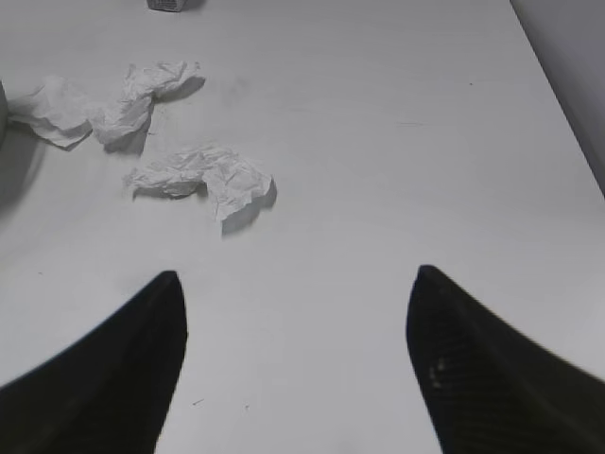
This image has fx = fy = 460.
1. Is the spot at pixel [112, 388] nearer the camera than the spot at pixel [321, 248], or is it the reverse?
The spot at pixel [112, 388].
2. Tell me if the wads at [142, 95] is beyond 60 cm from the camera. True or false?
False.
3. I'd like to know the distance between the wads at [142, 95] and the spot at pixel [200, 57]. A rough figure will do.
9 cm.
